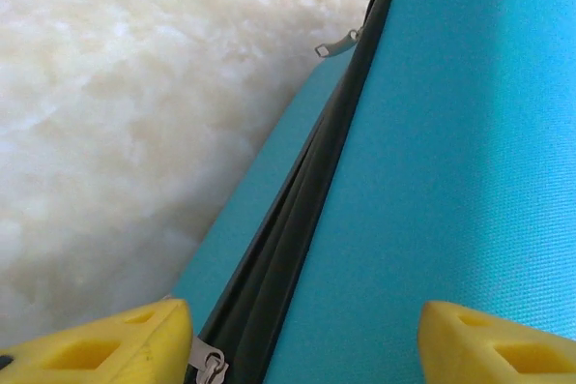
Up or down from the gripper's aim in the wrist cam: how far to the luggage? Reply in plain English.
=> Measured in the wrist cam image, the luggage's vertical distance from the end effector's aim line is 17 millimeters up.
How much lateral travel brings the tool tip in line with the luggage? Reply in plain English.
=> Relative to the jaws, the side-to-side position of the luggage is 45 millimeters right.
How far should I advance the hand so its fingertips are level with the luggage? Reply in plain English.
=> Projected onto the approach axis, the distance from the fingertips to the luggage comes to 55 millimeters.
